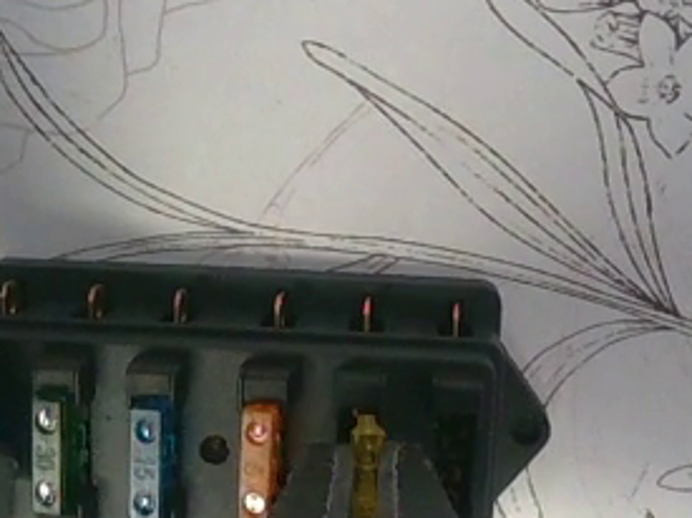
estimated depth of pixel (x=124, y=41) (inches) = 7.1
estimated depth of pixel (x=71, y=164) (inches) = 7.2
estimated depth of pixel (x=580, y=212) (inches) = 7.0
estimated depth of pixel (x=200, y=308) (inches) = 6.8
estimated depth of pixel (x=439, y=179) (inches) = 7.1
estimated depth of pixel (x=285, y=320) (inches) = 6.7
